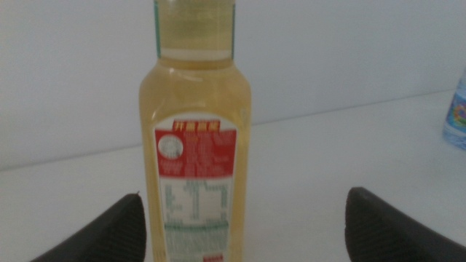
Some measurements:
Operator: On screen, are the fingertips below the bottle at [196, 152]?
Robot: yes
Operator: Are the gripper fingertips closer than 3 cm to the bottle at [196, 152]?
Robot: no
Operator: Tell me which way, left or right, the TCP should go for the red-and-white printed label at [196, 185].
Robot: left
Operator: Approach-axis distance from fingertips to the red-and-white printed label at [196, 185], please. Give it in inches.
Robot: 2.3 in
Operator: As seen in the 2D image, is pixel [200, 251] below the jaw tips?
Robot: yes
